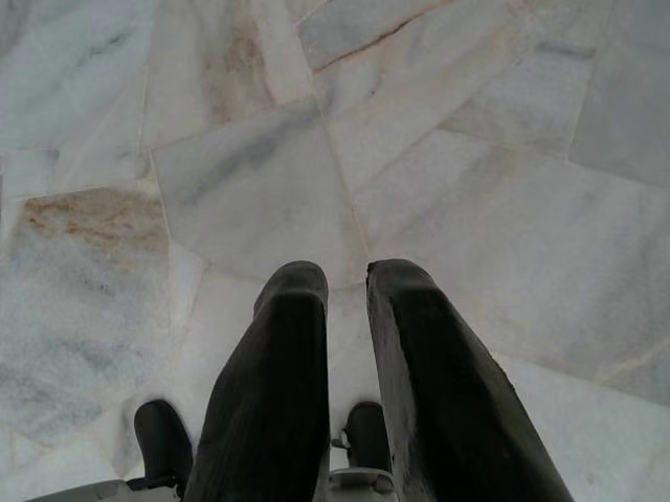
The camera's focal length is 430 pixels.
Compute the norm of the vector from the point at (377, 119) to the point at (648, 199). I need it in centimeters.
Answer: 44.5 cm
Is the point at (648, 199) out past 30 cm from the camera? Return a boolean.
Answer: true
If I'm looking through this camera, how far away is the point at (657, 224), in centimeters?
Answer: 65.7 cm
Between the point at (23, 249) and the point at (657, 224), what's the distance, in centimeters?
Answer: 103.7 cm
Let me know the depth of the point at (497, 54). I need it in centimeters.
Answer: 71.3 cm
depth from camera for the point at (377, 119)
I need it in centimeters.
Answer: 70.6 cm
